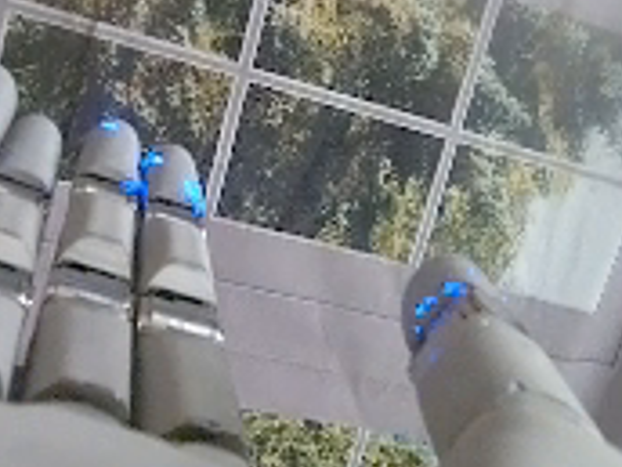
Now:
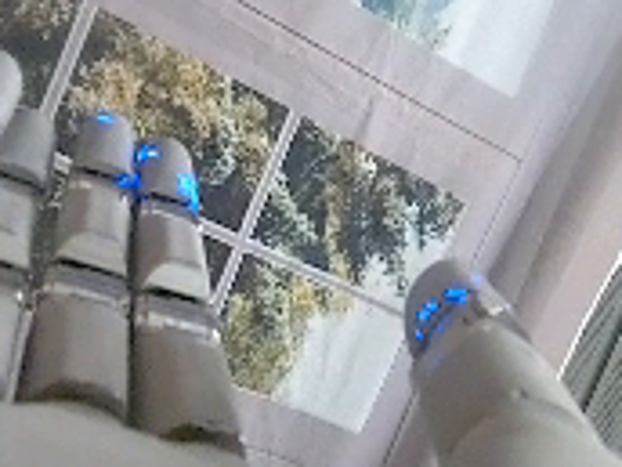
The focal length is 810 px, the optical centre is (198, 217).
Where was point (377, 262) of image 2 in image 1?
[598, 134]
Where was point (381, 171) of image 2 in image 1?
[593, 39]
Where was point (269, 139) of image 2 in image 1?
[472, 24]
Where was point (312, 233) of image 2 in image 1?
[526, 114]
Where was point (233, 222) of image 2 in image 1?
[442, 115]
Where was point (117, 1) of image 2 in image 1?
out of view
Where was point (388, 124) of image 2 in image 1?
out of view
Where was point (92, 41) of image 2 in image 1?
out of view
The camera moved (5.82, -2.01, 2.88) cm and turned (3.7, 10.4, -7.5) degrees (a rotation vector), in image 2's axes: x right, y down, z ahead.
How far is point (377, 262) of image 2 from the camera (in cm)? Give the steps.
Match in image 1: (598, 134)
Lens distortion: small, but non-square pixels can throw off triangulation
Estimated depth ≈ 75.9 cm
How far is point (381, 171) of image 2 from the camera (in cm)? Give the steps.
Match in image 1: (593, 39)
Lens distortion: small, but non-square pixels can throw off triangulation
Estimated depth ≈ 74.0 cm
